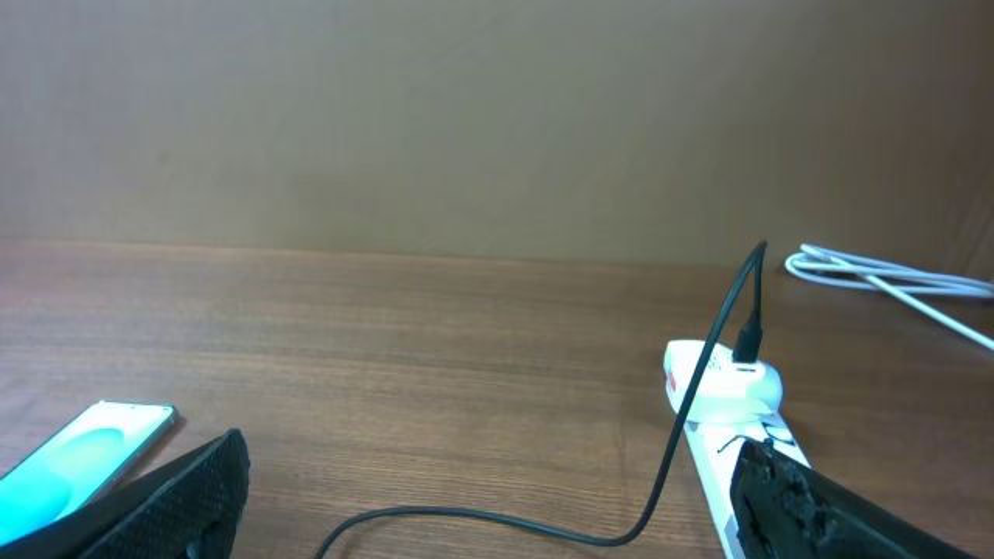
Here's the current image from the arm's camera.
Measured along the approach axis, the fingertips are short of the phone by 16.7 cm.
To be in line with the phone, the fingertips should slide 26.6 cm left.
